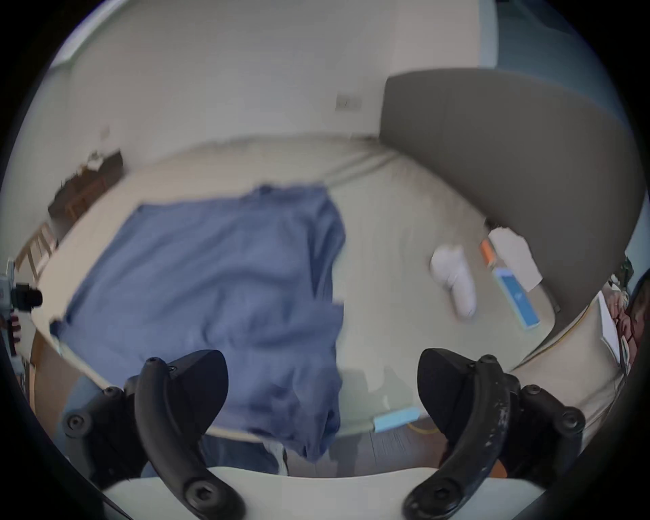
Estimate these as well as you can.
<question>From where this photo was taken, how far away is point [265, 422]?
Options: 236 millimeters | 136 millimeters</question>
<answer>136 millimeters</answer>
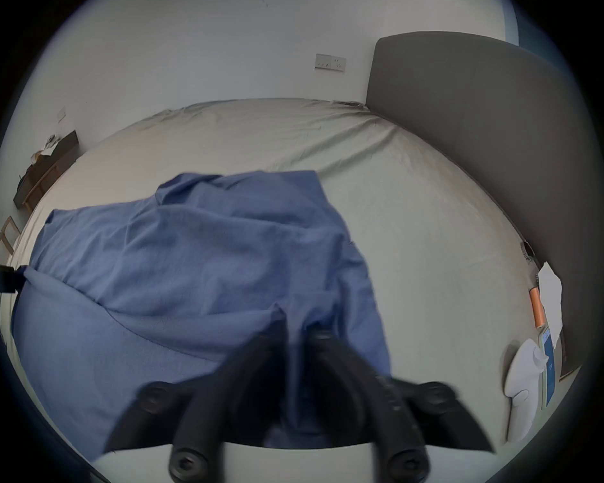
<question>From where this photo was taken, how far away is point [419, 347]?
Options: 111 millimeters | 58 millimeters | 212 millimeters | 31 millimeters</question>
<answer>111 millimeters</answer>
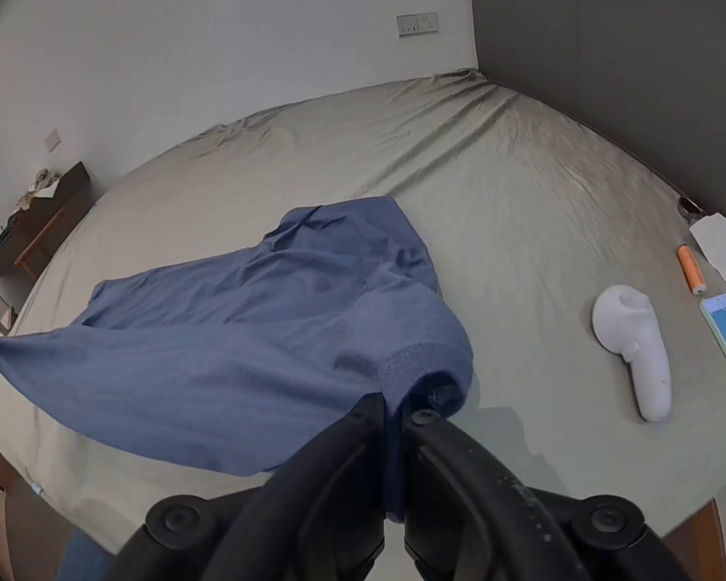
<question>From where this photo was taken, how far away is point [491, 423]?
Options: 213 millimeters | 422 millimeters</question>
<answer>213 millimeters</answer>
